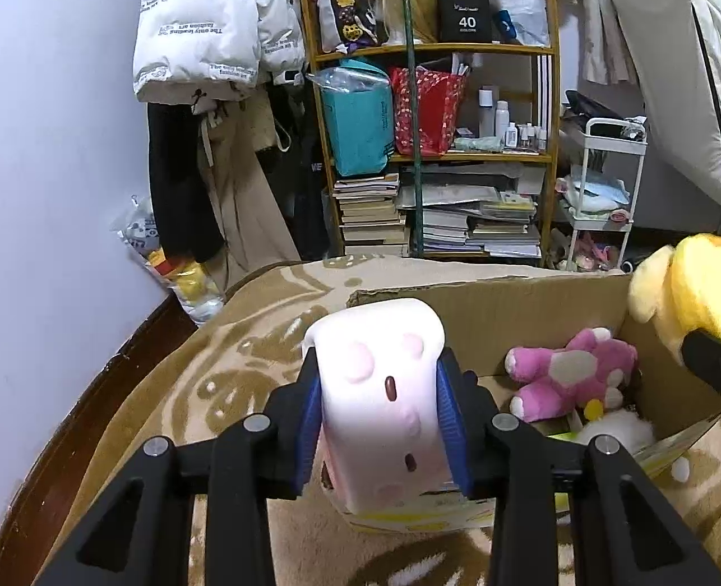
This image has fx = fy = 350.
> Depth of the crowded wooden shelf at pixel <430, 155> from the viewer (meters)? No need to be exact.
0.92 m
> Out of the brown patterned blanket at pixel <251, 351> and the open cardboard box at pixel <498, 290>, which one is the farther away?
The brown patterned blanket
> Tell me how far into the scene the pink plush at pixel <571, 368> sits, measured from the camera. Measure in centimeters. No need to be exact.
23 cm
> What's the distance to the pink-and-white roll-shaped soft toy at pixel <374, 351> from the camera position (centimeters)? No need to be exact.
11 cm
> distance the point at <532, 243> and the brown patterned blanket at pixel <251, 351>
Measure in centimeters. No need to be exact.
97 cm
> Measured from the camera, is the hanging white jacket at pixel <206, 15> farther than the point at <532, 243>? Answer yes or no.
No
